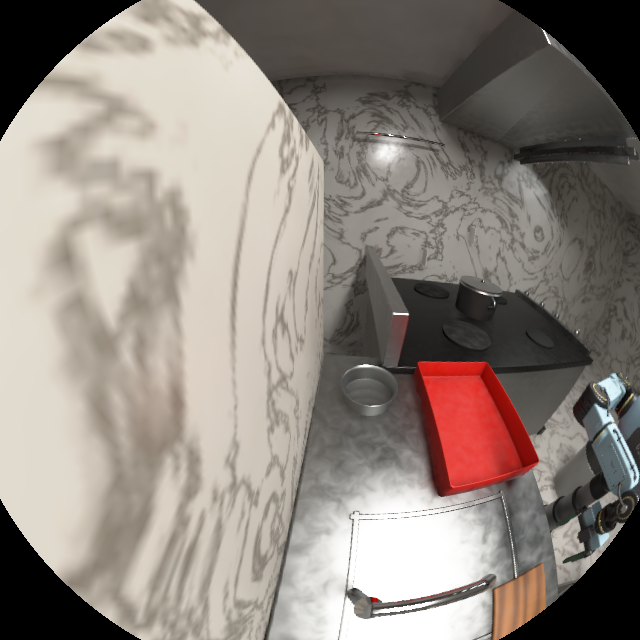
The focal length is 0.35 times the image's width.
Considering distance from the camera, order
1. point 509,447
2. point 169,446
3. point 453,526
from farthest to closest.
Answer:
point 509,447 → point 453,526 → point 169,446

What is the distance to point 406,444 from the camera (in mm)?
616

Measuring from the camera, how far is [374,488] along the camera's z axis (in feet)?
1.616

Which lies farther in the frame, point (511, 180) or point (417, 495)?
point (511, 180)

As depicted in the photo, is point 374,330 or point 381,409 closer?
point 381,409

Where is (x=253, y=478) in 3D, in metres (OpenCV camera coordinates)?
(-0.081, 0.194, 0.214)

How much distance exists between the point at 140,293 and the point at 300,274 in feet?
1.220

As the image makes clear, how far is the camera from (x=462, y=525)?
32.9cm

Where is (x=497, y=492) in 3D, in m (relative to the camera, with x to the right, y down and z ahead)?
(0.562, 0.546, 0.379)

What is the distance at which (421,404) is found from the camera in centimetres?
74.0

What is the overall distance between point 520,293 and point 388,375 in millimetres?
2155

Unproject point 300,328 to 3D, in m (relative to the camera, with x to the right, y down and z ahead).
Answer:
(-0.042, 0.018, 0.475)

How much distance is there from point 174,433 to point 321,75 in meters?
2.626

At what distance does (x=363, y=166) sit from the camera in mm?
1638

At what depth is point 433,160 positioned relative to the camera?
1.488 metres

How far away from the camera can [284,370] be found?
0.358 metres

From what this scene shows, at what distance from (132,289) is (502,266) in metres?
2.832

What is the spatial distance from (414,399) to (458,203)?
1.941 meters

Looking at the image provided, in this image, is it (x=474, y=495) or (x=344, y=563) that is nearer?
(x=344, y=563)

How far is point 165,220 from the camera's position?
0.287ft

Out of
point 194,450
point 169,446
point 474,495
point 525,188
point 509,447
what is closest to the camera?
point 169,446

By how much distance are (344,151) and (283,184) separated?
1891 millimetres

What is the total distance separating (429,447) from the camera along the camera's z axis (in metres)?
0.592
